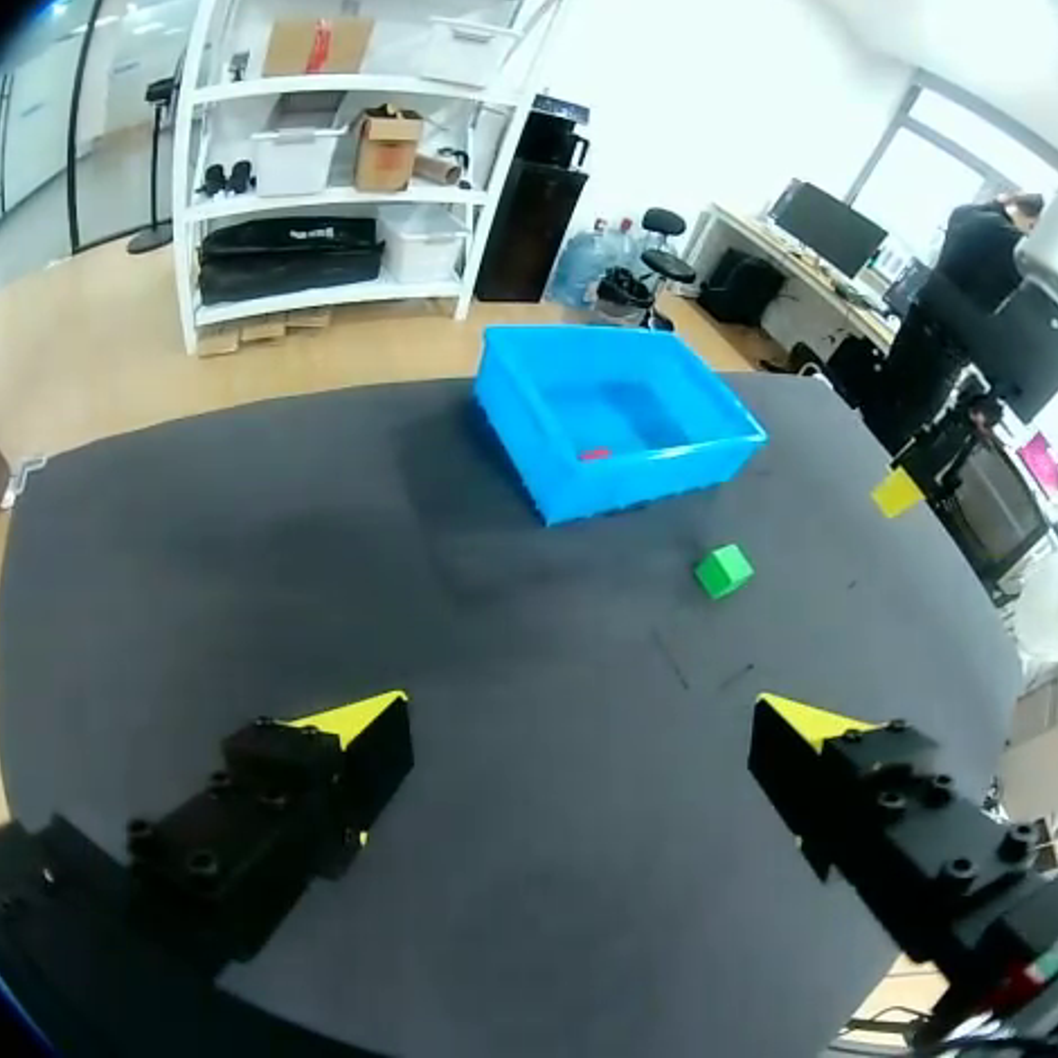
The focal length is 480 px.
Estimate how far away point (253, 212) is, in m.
1.136
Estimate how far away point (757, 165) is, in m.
2.053
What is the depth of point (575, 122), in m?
1.446
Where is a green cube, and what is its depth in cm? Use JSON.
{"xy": [723, 572], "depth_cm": 35.6}
